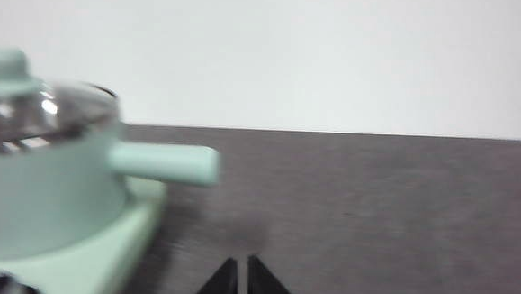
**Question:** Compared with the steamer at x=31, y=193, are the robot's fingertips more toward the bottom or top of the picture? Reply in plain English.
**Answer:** The robot's fingertips are nearer the bottom of the picture than the steamer at x=31, y=193.

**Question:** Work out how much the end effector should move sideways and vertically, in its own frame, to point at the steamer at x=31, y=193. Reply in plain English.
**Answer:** The gripper should go 14.3 cm to the left and 4.1 cm down.

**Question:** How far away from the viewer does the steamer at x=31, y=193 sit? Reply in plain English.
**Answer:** 27.8 cm.

